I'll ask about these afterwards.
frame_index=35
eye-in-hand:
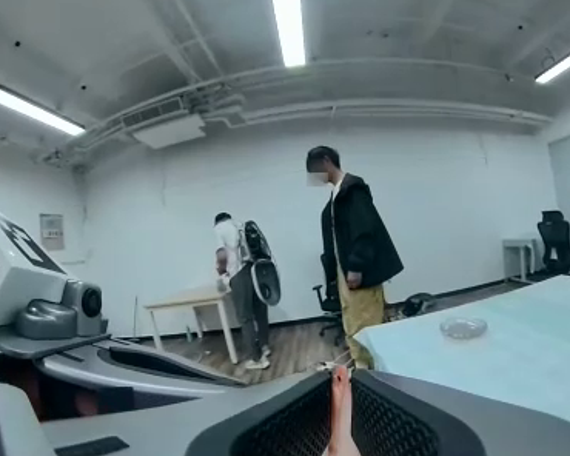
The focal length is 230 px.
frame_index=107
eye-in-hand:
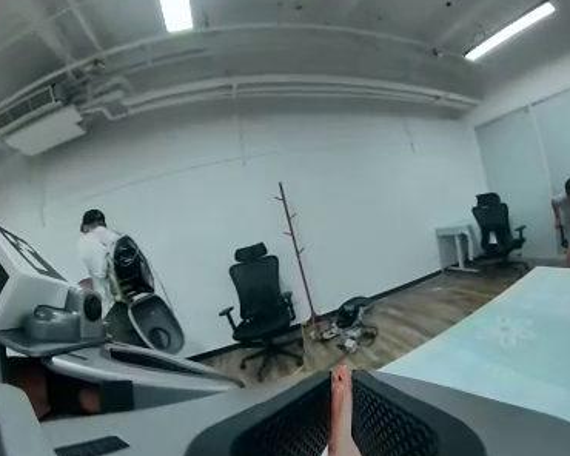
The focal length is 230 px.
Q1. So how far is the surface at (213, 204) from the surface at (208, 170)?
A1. approximately 0.38 m

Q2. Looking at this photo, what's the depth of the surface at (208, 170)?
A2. approximately 2.64 m

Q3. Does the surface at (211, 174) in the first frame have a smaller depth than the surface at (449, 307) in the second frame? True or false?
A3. false

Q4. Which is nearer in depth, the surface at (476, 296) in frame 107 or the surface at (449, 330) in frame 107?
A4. the surface at (449, 330) in frame 107

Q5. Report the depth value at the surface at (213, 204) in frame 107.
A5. approximately 2.61 m

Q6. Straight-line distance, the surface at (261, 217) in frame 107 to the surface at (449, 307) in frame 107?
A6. approximately 2.25 m

